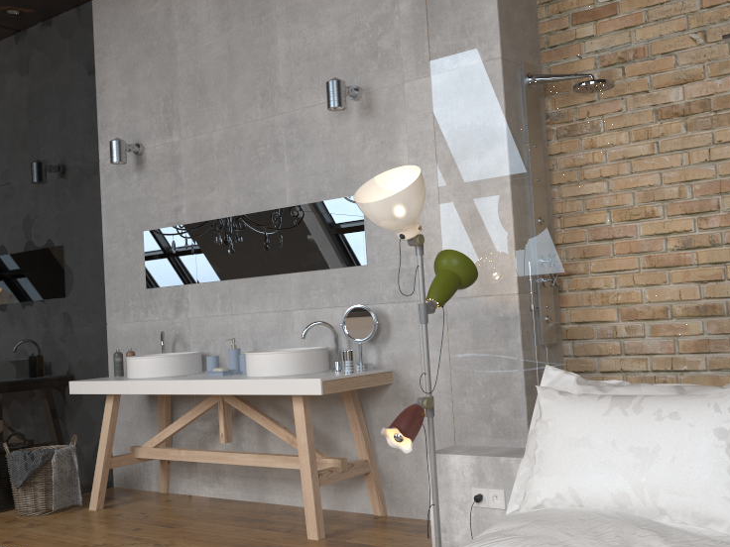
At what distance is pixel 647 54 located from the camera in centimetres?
308

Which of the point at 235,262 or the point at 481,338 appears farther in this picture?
the point at 235,262

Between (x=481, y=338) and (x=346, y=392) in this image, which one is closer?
(x=481, y=338)

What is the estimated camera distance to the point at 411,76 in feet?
14.7

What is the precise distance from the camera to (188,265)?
554 centimetres

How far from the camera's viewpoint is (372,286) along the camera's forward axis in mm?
4647

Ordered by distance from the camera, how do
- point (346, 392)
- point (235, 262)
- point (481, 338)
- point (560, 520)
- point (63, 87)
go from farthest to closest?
1. point (63, 87)
2. point (235, 262)
3. point (346, 392)
4. point (481, 338)
5. point (560, 520)

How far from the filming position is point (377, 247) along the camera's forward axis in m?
4.63

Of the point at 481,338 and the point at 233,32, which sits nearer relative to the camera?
the point at 481,338

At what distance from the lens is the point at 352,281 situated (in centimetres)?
473

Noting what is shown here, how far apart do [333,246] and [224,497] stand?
1734 millimetres

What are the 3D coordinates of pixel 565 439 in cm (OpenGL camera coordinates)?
(61, -50, -264)

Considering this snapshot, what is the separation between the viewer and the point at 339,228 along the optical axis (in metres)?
4.78

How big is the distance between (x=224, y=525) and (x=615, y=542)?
2828mm

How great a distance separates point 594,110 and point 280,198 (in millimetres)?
2292

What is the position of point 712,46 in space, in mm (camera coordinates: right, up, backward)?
(1180, 772, -2942)

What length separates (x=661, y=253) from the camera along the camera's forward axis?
3052 mm

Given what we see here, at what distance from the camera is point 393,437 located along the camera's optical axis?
3165mm

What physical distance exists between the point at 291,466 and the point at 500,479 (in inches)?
66.2

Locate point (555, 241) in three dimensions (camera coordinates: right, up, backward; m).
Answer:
(0.72, 0.12, -3.30)

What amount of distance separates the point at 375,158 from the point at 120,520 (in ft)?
8.02

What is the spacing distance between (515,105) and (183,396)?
10.2 feet

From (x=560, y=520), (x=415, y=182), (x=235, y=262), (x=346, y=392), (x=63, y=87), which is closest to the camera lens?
(x=560, y=520)
